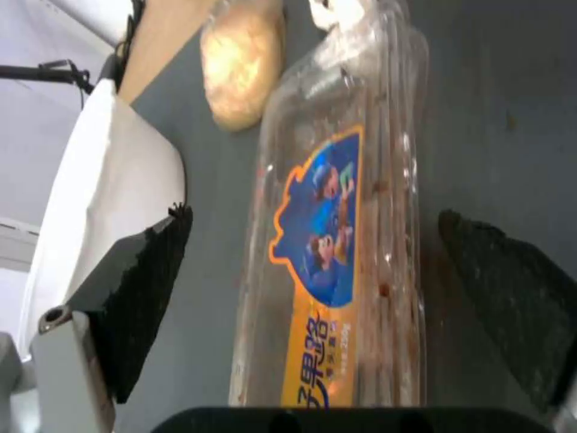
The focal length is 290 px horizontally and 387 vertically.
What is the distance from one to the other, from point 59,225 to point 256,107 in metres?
0.32

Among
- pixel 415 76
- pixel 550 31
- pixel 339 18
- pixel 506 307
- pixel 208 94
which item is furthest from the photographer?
pixel 208 94

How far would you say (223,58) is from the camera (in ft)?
0.77

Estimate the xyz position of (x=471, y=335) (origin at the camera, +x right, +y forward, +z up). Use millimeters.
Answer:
(78, 125, -38)

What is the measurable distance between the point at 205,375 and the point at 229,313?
0.150ft

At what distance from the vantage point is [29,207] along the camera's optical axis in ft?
2.97

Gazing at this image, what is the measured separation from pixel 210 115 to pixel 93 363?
0.955 ft

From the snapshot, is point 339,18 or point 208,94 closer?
point 339,18

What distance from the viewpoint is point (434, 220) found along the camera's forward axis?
0.14 metres

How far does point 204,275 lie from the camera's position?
0.27 metres

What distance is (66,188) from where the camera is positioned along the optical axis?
38.7 cm

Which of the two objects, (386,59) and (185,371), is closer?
(386,59)

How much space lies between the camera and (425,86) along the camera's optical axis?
0.16 metres

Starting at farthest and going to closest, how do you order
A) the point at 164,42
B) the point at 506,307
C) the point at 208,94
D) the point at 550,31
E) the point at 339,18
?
1. the point at 164,42
2. the point at 208,94
3. the point at 339,18
4. the point at 550,31
5. the point at 506,307

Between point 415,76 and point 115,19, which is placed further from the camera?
point 115,19

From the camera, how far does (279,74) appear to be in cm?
25.0

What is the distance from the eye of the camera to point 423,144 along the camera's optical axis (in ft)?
0.52

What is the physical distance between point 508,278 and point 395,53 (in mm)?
112

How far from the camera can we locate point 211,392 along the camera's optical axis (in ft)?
0.77

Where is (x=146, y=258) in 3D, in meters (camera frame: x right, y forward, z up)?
(-0.045, 0.093, -0.010)

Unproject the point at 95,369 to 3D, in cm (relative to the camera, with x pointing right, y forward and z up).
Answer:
(-4.6, 6.9, -2.7)

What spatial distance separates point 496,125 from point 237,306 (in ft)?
0.62

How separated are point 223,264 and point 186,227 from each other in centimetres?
13.8
